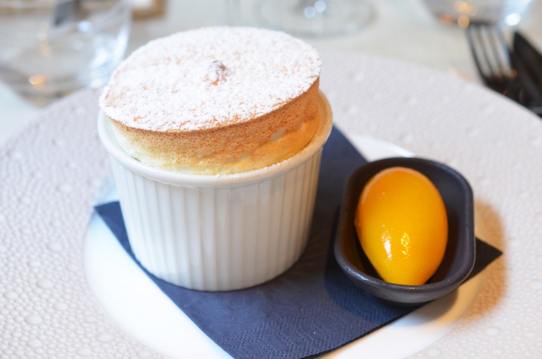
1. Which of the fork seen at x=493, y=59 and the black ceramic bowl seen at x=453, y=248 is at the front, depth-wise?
the black ceramic bowl
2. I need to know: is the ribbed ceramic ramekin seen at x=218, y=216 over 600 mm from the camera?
no
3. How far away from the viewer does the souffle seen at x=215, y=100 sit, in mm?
310 mm
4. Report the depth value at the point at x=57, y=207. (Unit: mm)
372 mm
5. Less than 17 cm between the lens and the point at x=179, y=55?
no
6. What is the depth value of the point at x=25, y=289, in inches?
13.0 in
